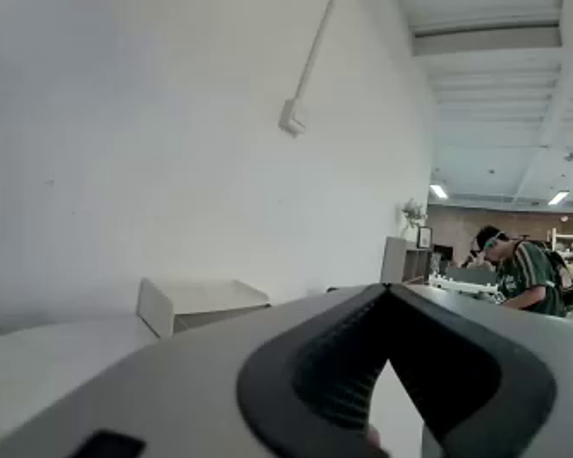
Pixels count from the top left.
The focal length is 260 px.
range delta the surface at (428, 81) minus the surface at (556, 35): 108.2 cm
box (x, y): (196, 304)
